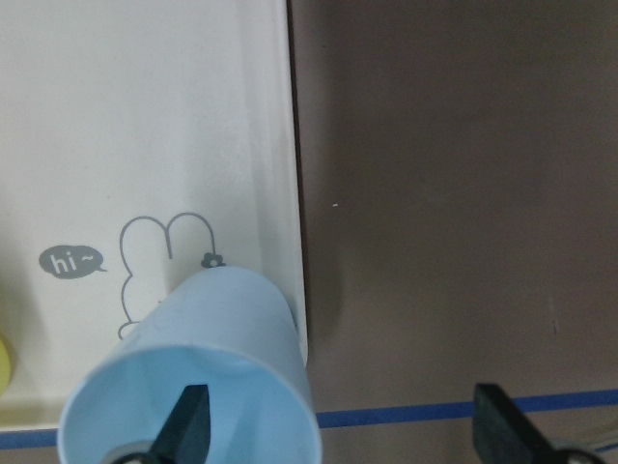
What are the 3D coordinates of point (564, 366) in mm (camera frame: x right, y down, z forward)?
(128, 67, 225)

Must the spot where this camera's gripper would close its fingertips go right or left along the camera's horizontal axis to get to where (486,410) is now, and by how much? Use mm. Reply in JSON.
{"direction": "right", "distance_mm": 41}

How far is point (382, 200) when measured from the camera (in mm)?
196

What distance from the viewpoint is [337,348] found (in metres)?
0.220

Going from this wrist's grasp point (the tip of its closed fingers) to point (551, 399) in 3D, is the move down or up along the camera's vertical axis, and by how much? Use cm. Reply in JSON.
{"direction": "down", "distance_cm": 2.9}

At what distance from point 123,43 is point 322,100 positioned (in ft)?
0.262

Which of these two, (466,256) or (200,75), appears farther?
(466,256)

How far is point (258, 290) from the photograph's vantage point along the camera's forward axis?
18.2 centimetres

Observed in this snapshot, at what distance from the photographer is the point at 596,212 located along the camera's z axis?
200mm

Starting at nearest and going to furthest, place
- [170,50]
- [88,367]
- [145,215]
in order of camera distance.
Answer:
1. [170,50]
2. [145,215]
3. [88,367]

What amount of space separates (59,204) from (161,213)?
44mm

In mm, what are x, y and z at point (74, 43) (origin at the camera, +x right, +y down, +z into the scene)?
(-91, -73, 172)

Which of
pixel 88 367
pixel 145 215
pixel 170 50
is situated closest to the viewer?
pixel 170 50

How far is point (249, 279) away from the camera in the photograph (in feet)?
0.621

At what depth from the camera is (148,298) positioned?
0.208 metres

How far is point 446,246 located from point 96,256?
0.518 ft

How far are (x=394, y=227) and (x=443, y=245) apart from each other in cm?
2.4

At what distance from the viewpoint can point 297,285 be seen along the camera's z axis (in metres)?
0.201

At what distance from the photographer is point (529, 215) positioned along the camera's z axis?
200mm

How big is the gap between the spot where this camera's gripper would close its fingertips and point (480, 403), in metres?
0.045

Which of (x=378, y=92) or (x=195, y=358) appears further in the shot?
(x=195, y=358)

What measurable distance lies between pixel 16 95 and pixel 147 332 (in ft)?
0.379

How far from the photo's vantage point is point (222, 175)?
0.190 metres

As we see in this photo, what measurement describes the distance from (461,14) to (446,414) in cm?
18.9

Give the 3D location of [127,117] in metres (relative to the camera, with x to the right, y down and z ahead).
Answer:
(-0.074, -0.047, 0.182)

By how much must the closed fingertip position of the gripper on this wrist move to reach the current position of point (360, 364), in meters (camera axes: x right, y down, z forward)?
(0.012, 0.008, 0.063)
